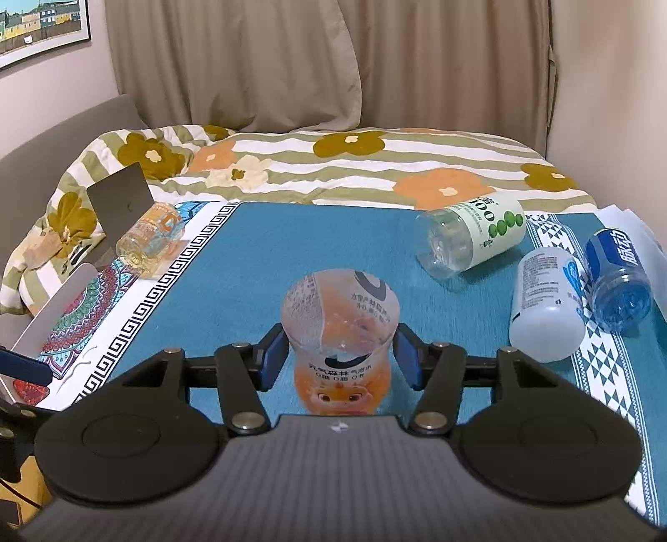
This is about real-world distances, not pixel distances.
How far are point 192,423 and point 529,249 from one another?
1.158 feet

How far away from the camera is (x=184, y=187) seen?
3.151ft

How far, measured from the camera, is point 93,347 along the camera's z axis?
237 mm

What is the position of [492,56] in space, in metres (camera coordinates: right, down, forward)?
(0.677, -0.893, 1.029)

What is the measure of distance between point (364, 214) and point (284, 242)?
0.106m

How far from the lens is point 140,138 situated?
1072 mm

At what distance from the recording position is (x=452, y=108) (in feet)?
4.023

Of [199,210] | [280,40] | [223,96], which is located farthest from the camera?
[223,96]

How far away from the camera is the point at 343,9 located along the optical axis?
970mm

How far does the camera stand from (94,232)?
0.779 m

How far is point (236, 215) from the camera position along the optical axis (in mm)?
410

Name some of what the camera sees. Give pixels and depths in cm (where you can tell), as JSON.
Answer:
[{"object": "cup", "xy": [340, 316], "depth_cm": 12.1}, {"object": "blue bottle", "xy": [616, 279]}, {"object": "white bottle", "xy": [546, 304], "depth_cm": 17.1}, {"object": "clear bottle", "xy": [471, 237]}]

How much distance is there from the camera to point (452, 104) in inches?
47.85

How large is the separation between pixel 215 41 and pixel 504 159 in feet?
4.490

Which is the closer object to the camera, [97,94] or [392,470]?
[392,470]

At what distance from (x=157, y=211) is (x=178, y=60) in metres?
1.434

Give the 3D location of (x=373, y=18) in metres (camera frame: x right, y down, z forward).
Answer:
(0.149, -1.023, 1.023)

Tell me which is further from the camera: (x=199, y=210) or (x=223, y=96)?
(x=223, y=96)
